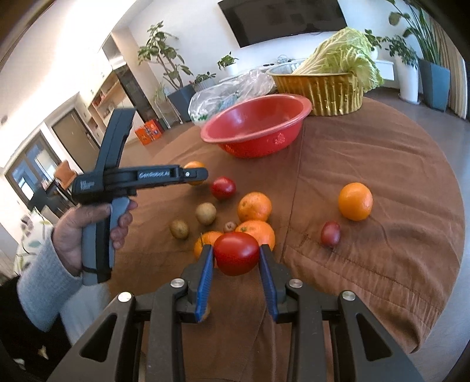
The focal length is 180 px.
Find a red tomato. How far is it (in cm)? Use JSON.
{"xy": [235, 249], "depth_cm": 10.8}
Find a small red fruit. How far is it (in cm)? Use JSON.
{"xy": [330, 235], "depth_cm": 13.7}
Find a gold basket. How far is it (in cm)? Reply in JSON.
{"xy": [333, 94], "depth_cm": 25.8}
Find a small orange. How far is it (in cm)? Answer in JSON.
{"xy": [354, 200], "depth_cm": 13.4}
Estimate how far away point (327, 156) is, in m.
0.223
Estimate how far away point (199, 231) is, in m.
0.218
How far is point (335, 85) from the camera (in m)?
0.239
